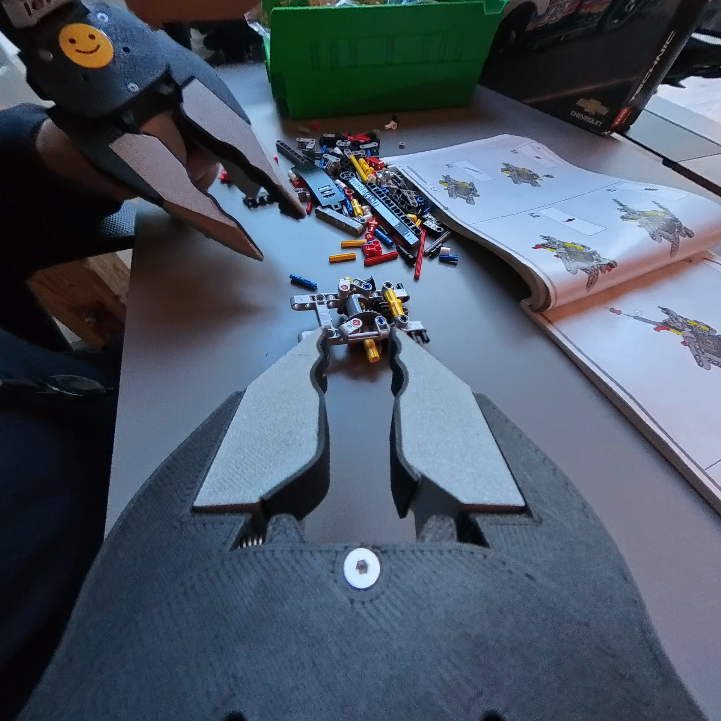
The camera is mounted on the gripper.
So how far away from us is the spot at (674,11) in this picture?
~306mm
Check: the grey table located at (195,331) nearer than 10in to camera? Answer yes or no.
Yes
